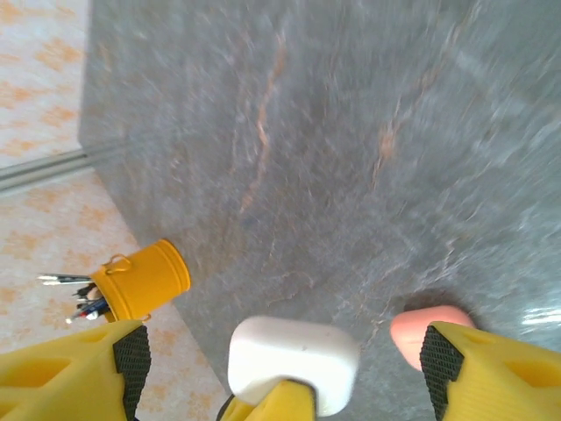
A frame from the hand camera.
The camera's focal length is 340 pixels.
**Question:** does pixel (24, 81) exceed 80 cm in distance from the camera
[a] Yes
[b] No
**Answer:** b

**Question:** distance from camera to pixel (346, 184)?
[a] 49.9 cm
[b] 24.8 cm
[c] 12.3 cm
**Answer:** b

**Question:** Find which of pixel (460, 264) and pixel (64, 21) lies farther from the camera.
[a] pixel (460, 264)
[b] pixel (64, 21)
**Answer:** b

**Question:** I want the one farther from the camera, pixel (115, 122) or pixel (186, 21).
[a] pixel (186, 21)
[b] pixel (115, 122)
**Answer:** b

